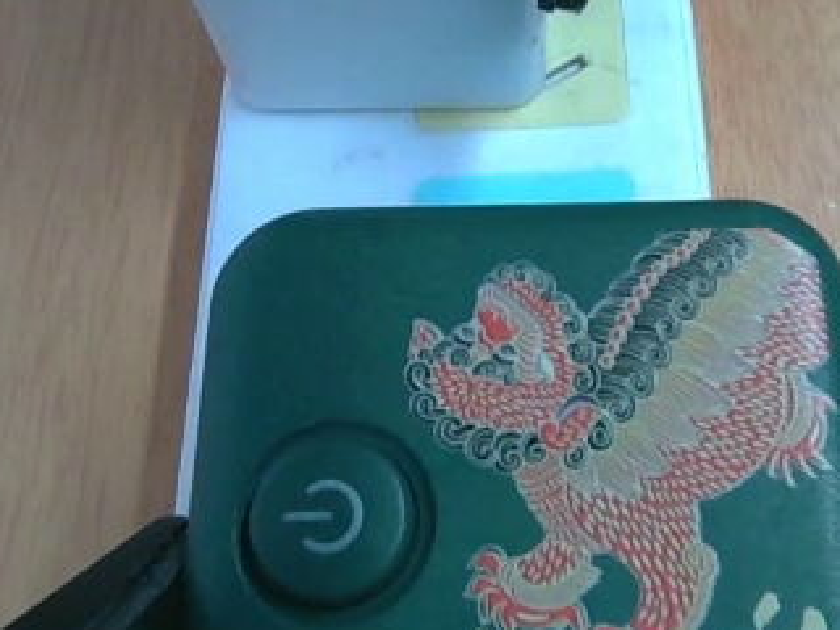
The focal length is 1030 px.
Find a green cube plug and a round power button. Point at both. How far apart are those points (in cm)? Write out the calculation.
Green cube plug: at (547, 387), depth ~ 8.4 cm
Round power button: at (332, 523), depth ~ 8.0 cm
Offset in the image plane ~ 1.9 cm
Depth offset = 8.4 - 8.0 = 0.4 cm
Total distance = sqrt(offset in the image plane**2 + depth offset**2) = sqrt(1.9**2 + 0.4**2) = 1.9 cm
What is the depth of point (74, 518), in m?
0.170
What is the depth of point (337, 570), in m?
0.078
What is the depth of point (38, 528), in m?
0.170
